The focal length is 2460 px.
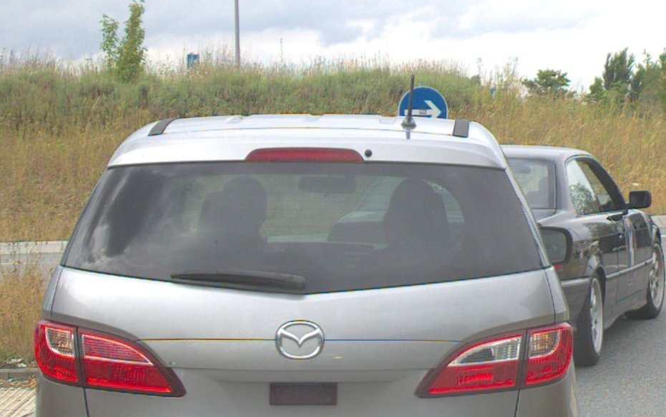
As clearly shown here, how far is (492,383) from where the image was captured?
7278 mm

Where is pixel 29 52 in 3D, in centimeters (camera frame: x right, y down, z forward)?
(-501, -254, 4074)

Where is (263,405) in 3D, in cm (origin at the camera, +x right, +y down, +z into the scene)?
(-21, 59, 745)

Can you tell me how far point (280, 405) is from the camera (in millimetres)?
7444

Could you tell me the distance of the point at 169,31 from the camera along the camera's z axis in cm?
3733

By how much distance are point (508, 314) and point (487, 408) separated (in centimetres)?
28

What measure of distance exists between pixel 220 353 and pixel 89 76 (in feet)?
91.3

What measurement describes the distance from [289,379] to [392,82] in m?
28.6

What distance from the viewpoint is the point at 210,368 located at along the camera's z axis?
7264 mm

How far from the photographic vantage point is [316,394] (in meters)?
7.51

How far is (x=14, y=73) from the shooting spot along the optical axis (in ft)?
114

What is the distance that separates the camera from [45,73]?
34496 millimetres

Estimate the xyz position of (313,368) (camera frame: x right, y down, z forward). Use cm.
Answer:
(-6, 48, 752)

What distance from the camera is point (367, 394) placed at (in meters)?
7.49

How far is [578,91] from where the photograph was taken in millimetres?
37890
